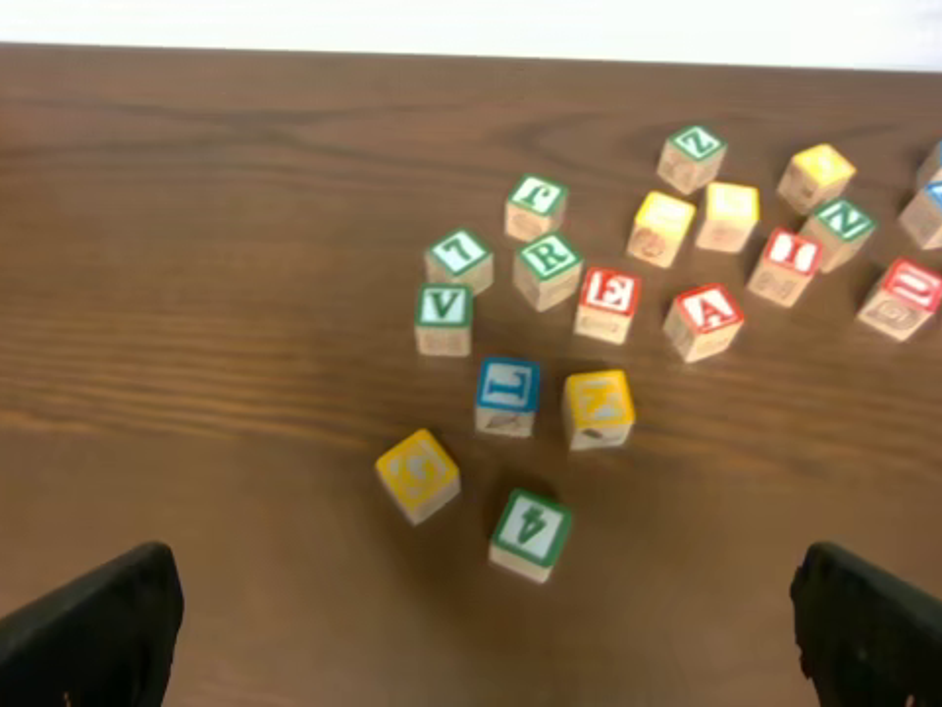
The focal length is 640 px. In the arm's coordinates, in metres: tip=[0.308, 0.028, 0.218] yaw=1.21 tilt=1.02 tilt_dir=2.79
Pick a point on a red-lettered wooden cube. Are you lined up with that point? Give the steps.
Red-lettered wooden cube: pixel (609, 287)
Where the gripper would land if lowered straight down: (476, 697)
Gap right in the image ~ 0.072 m
Gap up in the image ~ 0.205 m
Image right, in the arm's axes = (cos(yaw), sin(yaw)) = (cos(1.21), sin(1.21)) = (0.353, 0.936)
Image up, in the arm's axes = (-sin(yaw), cos(yaw)) = (-0.936, 0.353)
Move = gap right * image right + gap up * image up = 0.072 * (0.353, 0.936) + 0.205 * (-0.936, 0.353) = (-0.166, 0.140) m
Target = tip + move = (0.308, 0.028) + (-0.166, 0.140) = (0.142, 0.168) m
Length of the move = sqrt((-0.166)**2 + 0.140**2) = 0.217 m
Lined up (within 0.02 m)? 0.217 >= 0.02, so no
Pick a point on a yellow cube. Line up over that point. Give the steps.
Yellow cube: pixel (418, 472)
Where the gripper would land if lowered straight down: (476, 697)
Gap right in the image ~ -0.029 m
Gap up in the image ~ 0.094 m
Image right, in the arm's axes = (cos(yaw), sin(yaw)) = (cos(1.21), sin(1.21)) = (0.353, 0.936)
Image up, in the arm's axes = (-sin(yaw), cos(yaw)) = (-0.936, 0.353)
Move = gap right * image right + gap up * image up = -0.029 * (0.353, 0.936) + 0.094 * (-0.936, 0.353) = (-0.098, 0.006) m
Target = tip + move = (0.308, 0.028) + (-0.098, 0.006) = (0.210, 0.034) m
Length of the move = sqrt((-0.098)**2 + 0.006**2) = 0.098 m
Lined up already (within 0.02 m)? 0.098 >= 0.02, so no
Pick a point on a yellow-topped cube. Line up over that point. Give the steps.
Yellow-topped cube: pixel (662, 222)
Where the gripper would land if lowered straight down: (476, 697)
Gap right in the image ~ 0.109 m
Gap up in the image ~ 0.254 m
Image right, in the arm's axes = (cos(yaw), sin(yaw)) = (cos(1.21), sin(1.21)) = (0.353, 0.936)
Image up, in the arm's axes = (-sin(yaw), cos(yaw)) = (-0.936, 0.353)
Move = gap right * image right + gap up * image up = 0.109 * (0.353, 0.936) + 0.254 * (-0.936, 0.353) = (-0.199, 0.192) m
Target = tip + move = (0.308, 0.028) + (-0.199, 0.192) = (0.109, 0.220) m
Length of the move = sqrt((-0.199)**2 + 0.192**2) = 0.277 m
Lined up already (within 0.02 m)? 0.277 >= 0.02, so no
